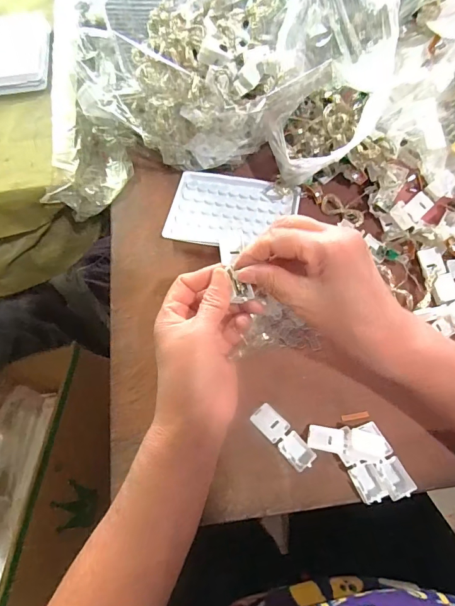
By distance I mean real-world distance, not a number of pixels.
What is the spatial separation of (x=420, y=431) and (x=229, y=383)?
16.0 cm

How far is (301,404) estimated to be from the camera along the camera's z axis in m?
0.33

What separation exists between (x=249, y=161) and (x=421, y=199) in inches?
7.49

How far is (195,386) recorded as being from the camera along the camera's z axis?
265 mm

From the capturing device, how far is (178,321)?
0.968 feet

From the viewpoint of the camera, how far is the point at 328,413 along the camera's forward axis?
32.5cm

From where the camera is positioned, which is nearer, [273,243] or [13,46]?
[273,243]

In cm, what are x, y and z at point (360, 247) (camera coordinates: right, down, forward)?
(8.4, -3.5, 25.2)

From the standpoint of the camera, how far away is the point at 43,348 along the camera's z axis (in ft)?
2.69

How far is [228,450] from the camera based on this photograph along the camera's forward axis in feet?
1.02

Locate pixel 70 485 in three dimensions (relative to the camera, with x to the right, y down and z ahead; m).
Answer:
(-0.222, 0.257, 0.559)

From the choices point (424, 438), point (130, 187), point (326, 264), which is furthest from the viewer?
point (130, 187)

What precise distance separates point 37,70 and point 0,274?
0.25 meters

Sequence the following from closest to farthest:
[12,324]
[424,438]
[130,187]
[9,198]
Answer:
[424,438], [9,198], [130,187], [12,324]

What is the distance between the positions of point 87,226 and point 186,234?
17.2cm

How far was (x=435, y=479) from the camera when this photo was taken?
0.973 feet

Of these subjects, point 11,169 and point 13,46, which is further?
point 13,46

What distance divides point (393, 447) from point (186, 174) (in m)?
0.34

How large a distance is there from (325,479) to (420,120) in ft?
1.14

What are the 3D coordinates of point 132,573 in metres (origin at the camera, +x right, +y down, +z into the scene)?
(-0.057, 0.162, 0.238)

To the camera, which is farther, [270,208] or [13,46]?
[13,46]

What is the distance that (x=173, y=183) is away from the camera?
1.455 feet

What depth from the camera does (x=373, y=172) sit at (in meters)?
0.42
